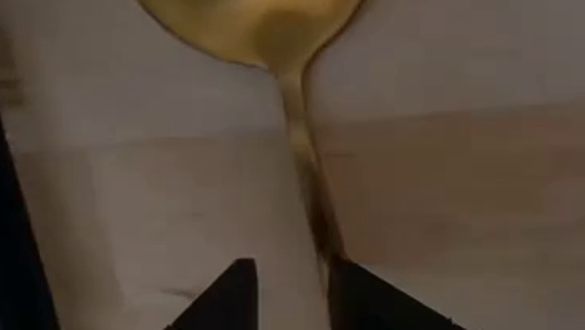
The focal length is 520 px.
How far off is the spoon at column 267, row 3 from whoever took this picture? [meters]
The depth is 0.112 m.
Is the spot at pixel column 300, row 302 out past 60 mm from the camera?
yes
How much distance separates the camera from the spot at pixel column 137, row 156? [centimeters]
14.1 cm from the camera.
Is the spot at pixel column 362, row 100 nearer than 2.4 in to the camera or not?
no
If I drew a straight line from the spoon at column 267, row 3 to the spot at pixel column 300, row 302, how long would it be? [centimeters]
Best guess: 7.7 cm.
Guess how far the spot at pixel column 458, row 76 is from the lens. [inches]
Roughly 4.5 in.
